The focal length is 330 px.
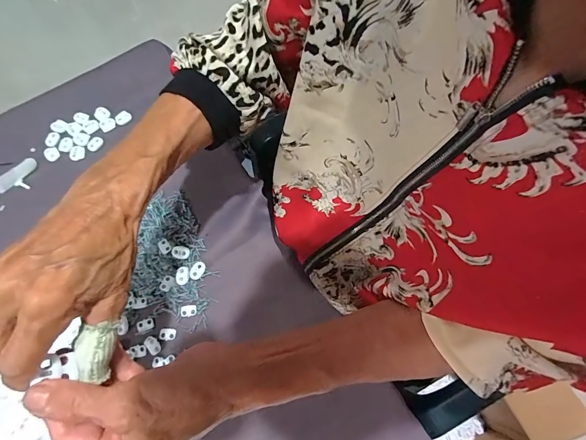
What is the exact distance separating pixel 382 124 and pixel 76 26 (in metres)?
1.61

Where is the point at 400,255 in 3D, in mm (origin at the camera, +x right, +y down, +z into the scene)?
(103, 34, 319)

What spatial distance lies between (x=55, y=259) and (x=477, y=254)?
0.874 ft

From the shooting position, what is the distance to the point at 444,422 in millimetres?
369

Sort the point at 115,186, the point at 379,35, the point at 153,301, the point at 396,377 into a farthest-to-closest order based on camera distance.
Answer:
the point at 153,301, the point at 396,377, the point at 379,35, the point at 115,186

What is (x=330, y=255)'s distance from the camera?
357 millimetres

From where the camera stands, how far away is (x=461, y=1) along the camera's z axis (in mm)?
179

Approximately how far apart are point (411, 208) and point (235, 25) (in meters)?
0.23

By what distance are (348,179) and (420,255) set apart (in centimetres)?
10.3

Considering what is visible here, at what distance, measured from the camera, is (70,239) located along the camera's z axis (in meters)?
0.19

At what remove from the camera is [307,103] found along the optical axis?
295 mm

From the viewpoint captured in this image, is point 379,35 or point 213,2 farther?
point 213,2

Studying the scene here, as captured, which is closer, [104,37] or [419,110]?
[419,110]

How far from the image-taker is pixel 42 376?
0.636 ft

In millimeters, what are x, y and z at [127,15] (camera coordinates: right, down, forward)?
(-721, -890, 1457)

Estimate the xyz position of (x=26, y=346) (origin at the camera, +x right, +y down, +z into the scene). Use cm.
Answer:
(-13.8, 6.5, 17.3)

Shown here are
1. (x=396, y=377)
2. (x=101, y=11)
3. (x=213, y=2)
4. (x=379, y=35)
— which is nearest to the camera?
(x=379, y=35)

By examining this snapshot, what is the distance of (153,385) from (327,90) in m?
0.25

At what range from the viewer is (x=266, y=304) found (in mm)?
410

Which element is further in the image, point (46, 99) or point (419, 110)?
point (46, 99)

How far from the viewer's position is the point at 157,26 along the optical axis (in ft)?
5.19

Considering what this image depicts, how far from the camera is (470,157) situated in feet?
0.70

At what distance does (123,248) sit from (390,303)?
22.3cm
